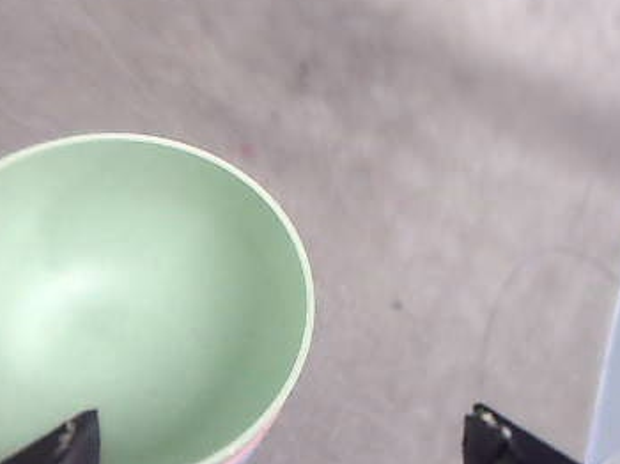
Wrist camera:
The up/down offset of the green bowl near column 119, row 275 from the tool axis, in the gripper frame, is 67 mm down.
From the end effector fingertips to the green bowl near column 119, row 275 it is 274 mm.
